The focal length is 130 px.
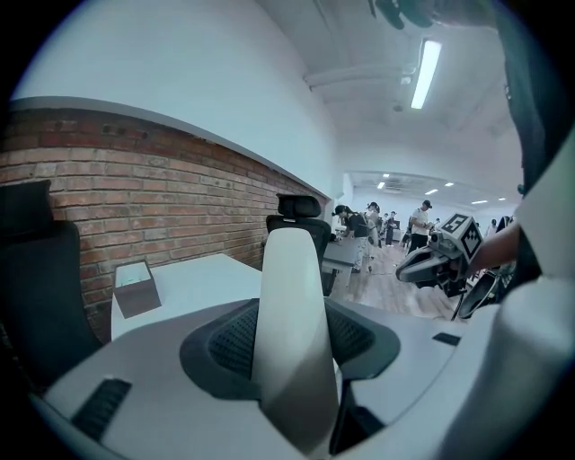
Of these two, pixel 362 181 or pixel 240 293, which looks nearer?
pixel 240 293

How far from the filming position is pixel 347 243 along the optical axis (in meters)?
1.499

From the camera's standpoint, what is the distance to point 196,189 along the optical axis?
675 mm

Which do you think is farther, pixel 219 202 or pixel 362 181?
pixel 362 181

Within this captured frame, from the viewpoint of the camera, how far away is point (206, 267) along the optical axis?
0.614m

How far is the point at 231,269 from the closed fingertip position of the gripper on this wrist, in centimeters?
61.5

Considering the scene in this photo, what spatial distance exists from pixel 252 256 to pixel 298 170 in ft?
3.369

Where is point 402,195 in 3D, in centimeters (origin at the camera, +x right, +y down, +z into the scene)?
(420.5, -131.5, 409.9)

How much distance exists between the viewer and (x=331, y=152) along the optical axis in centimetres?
240.2

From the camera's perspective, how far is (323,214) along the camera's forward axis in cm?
303.4

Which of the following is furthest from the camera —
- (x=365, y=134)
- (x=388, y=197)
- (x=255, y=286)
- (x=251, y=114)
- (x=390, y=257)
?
(x=388, y=197)

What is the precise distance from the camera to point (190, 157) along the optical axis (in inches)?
23.87

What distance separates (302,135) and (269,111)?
610mm

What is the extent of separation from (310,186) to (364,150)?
1.851 metres

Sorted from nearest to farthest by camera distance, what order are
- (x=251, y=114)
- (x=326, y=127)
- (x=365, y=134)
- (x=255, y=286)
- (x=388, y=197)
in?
(x=255, y=286)
(x=251, y=114)
(x=326, y=127)
(x=365, y=134)
(x=388, y=197)

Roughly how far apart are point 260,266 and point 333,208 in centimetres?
229.3

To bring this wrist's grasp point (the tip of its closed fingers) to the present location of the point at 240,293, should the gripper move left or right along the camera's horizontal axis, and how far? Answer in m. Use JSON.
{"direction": "left", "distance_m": 0.192}

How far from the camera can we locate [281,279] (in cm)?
9.8

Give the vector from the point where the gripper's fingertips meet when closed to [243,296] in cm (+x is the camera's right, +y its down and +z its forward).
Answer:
(-17.2, 18.5, 33.6)

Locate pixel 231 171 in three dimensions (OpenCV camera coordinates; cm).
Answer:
(-40.7, -41.7, 86.1)

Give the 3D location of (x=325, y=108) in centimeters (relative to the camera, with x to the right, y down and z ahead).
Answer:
(65.4, -223.2, 192.7)

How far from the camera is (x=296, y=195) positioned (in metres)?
0.842

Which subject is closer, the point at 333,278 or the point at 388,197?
the point at 333,278

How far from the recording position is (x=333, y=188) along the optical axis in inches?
114.03

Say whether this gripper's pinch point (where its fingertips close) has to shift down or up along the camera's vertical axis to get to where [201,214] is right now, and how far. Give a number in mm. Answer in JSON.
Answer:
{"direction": "up", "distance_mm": 152}

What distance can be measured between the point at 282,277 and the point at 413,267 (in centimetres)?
27.2
